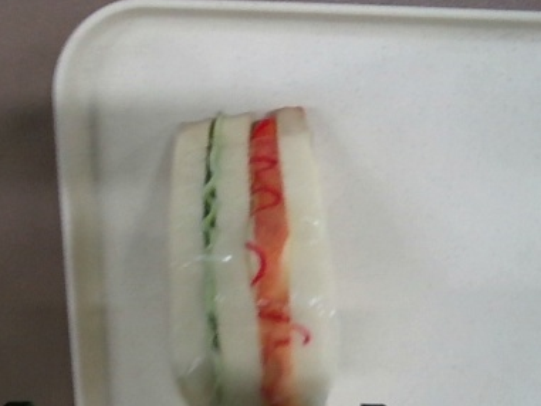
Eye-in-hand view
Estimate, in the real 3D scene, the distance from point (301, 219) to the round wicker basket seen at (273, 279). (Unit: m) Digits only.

Not in frame.

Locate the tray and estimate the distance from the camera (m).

(493, 171), 0.222 m

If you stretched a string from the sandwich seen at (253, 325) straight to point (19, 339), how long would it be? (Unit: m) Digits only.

0.137

